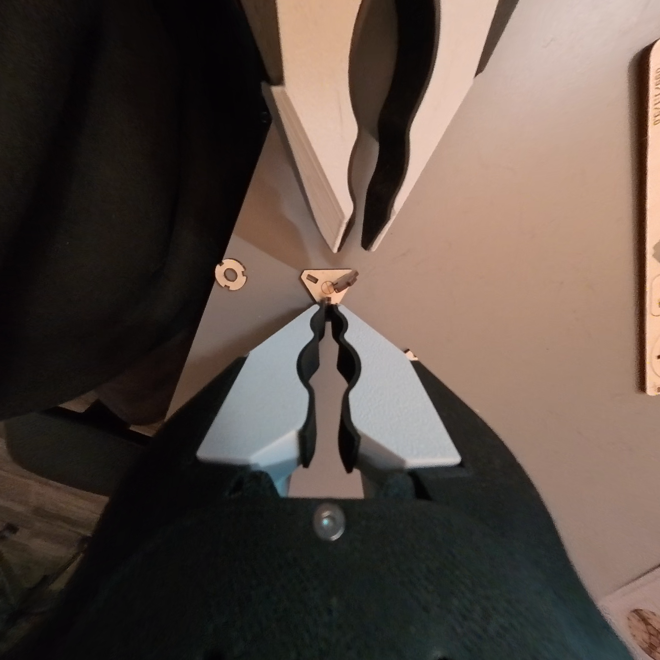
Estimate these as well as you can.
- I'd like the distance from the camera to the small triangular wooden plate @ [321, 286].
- 0.157 m
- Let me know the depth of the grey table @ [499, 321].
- 0.163 m
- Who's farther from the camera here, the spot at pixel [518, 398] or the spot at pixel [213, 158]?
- the spot at pixel [518, 398]
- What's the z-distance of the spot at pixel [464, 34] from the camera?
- 0.076 m
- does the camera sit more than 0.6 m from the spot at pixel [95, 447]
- nope
